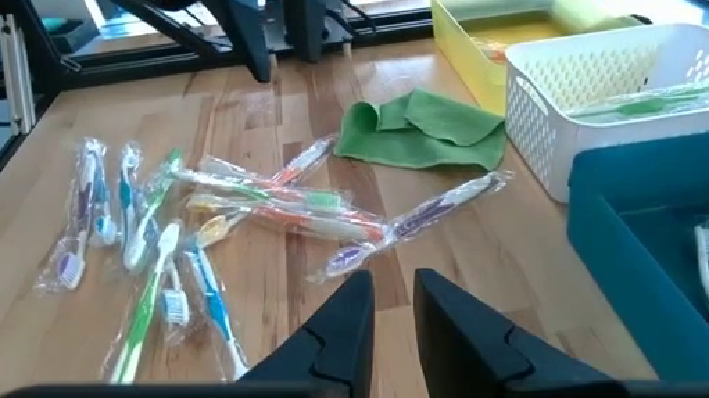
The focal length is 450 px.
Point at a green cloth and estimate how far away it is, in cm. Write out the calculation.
Location: (423, 131)
Edges: (343, 118), (504, 141)
Size in pixels = √((504 - 343)² + (141 - 118)²) = 163 px
Real size ≈ 16.5 cm
Distance = focal length × real size / size in pixels = 450 × 16.5 / 163 = 45.6 cm
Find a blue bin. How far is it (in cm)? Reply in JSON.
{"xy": [648, 186], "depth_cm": 34.9}
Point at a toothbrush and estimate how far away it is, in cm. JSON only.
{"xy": [131, 354], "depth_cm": 29.8}
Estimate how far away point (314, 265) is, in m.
0.354
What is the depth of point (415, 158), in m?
0.441
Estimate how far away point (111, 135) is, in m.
0.528
